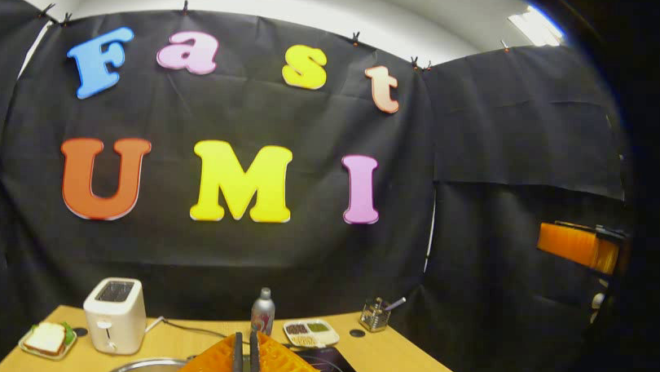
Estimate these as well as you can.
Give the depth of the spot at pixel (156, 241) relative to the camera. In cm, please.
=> 60.7
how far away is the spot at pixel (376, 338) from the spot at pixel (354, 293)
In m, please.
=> 0.307
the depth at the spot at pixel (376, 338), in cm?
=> 62.7
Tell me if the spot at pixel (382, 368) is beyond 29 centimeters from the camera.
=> yes
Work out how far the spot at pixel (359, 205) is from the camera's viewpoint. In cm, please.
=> 94.0
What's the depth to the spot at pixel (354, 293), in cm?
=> 92.8
